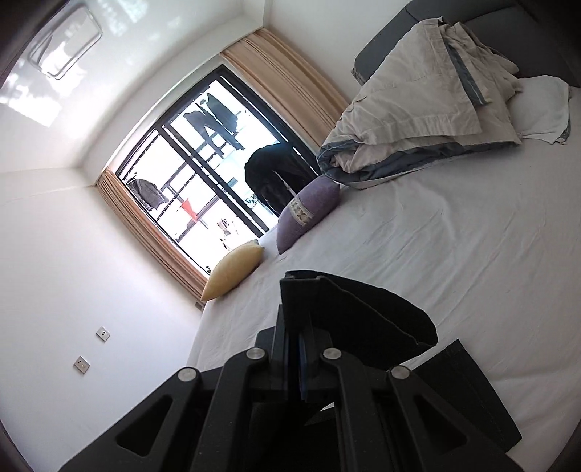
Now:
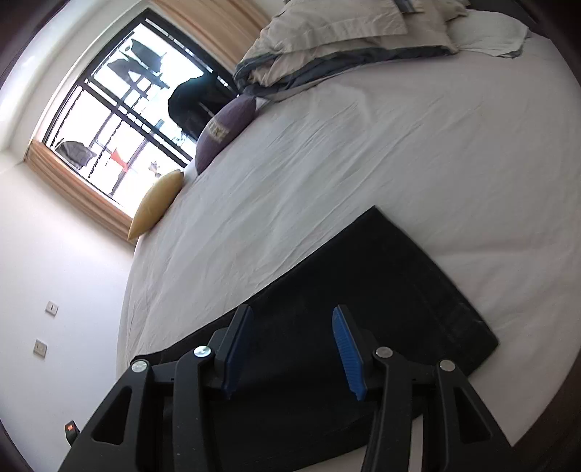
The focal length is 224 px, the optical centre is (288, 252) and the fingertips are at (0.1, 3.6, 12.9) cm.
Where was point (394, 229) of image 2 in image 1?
[470, 358]
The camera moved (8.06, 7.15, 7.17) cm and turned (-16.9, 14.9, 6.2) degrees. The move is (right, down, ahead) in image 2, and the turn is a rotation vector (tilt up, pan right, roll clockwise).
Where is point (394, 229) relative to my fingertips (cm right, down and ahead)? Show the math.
In image 1: (470, 358)
Lens distortion: too large to triangulate
Estimated depth ≈ 21.2 cm
Right of the camera ≈ 11.0 cm
Down from the camera ≈ -2.4 cm
Offset = (right, down, depth) - fingertips = (11.0, -2.4, 21.2) - (0.1, 3.6, 12.9) = (10.9, -6.0, 8.3) cm
Is that point where the fingertips would close? no
